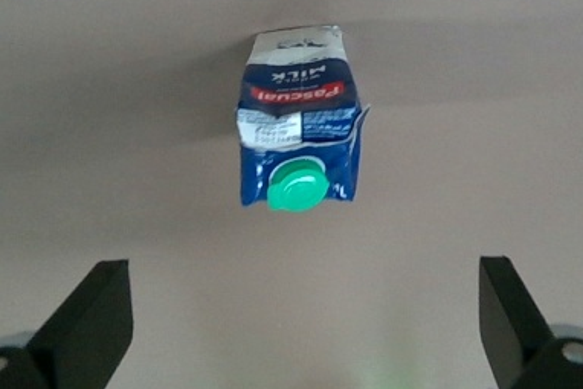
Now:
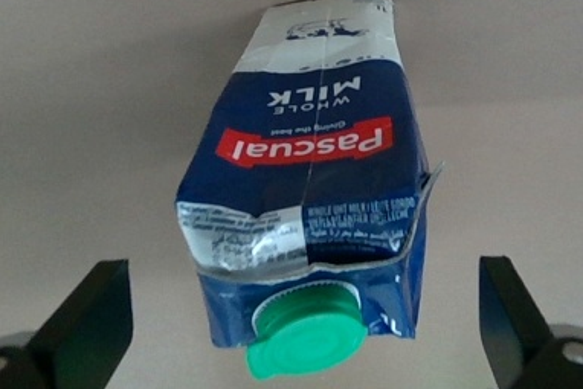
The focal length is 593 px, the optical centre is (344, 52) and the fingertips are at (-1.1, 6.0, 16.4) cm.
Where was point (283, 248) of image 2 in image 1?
[290, 133]
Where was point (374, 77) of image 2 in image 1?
[333, 65]
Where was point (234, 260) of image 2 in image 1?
[265, 138]
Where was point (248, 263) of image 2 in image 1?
[272, 140]
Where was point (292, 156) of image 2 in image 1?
[290, 99]
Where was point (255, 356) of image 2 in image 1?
[273, 192]
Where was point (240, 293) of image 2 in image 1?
[266, 157]
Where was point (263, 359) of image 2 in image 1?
[276, 195]
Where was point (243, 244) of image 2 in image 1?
[271, 129]
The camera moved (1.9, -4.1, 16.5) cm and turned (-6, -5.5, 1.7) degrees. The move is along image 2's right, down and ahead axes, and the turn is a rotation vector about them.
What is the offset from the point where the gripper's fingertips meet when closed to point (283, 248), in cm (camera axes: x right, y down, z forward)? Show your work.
Same point in image 1: (290, 133)
Lens distortion: small
Corrected for the turn = (290, 133) rotated by (6, 5.5, -1.7) degrees = (349, 71)
Disparity in y = 71 - 248 = -177 px
Pixels from centre = 71 - 52 = 19 px
Depth = (focal length · move down - pixels from centre · move ahead) / disparity = (593 · (-4.1) - 19 · 16.5) / (-177) = (-2431.3 - 313.5) / (-177) = -2744.8 / (-177) = 15.5 cm
Right of the camera = (x - centre x) · depth / focal length = (283 - 344) · 15.5 / 593 = -1.6 cm
Down from the camera = (y - centre y) · depth / focal length = (248 - 52) · 15.5 / 593 = 5.1 cm
Offset = (right, down, depth) - fingertips = (-1.6, 5.1, 15.5) - (-1.1, 6.0, 16.4) = (-0.5, -0.9, -0.9) cm
Would the fingertips close on that exact spot? yes
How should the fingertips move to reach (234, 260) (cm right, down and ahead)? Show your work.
Same point in image 1: (265, 138)
Lens distortion: small
Corrected for the turn = (265, 138) rotated by (6, 5.5, -1.7) degrees = (325, 76)
Disparity in y = 76 - 260 = -184 px
Pixels from centre = 76 - 52 = 24 px
Depth = (focal length · move down - pixels from centre · move ahead) / disparity = (593 · (-4.1) - 24 · 16.5) / (-184) = (-2431.3 - 396) / (-184) = -2827.3 / (-184) = 15.4 cm
Right of the camera = (x - centre x) · depth / focal length = (234 - 344) · 15.4 / 593 = -2.9 cm
Down from the camera = (y - centre y) · depth / focal length = (260 - 52) · 15.4 / 593 = 5.4 cm
Offset = (right, down, depth) - fingertips = (-2.9, 5.4, 15.4) - (-1.1, 6.0, 16.4) = (-1.8, -0.6, -1.0) cm
Would the fingertips close on that exact spot? yes
